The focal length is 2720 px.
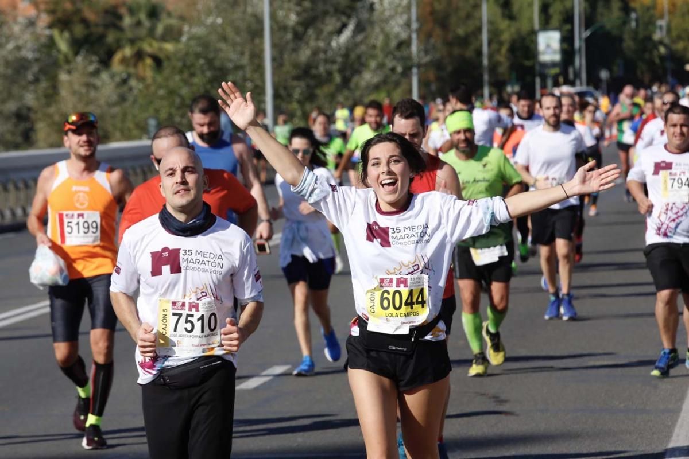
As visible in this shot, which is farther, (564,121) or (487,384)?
(564,121)

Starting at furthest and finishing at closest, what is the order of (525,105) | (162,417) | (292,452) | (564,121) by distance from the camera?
(525,105) → (564,121) → (292,452) → (162,417)

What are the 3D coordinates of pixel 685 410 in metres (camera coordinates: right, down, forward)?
(2.07, 1.10, 16.45)

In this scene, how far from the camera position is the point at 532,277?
29.6m

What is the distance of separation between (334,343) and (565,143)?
5368 mm

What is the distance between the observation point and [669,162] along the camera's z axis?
18.5 m

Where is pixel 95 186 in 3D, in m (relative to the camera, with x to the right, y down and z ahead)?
(-1.49, -0.26, 16.28)

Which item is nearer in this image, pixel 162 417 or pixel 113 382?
pixel 162 417

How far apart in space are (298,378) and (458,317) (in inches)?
214

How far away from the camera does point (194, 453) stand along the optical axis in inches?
432

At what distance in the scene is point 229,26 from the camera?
250 ft

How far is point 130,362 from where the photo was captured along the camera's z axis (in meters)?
21.0

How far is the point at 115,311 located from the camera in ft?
38.0

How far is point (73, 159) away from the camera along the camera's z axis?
16266 millimetres

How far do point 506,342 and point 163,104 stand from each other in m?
54.0

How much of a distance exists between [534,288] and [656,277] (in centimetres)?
921

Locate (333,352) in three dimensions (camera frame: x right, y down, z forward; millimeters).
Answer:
(-79, 920, 20312)

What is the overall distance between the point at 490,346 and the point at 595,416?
3.48 metres

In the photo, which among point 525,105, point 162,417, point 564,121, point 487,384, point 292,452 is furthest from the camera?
point 525,105

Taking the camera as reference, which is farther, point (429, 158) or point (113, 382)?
point (113, 382)

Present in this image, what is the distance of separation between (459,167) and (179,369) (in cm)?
879

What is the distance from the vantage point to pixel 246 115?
11906 millimetres

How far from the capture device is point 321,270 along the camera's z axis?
66.1 ft
